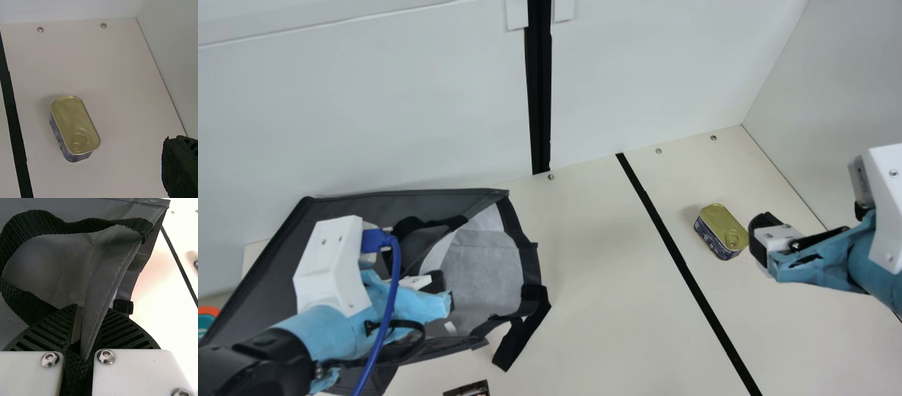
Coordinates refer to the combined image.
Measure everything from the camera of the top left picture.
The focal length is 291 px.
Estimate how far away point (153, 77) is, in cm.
59.5
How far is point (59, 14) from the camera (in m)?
0.59
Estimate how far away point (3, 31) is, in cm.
56.8
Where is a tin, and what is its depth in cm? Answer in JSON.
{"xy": [75, 126], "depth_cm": 45.9}
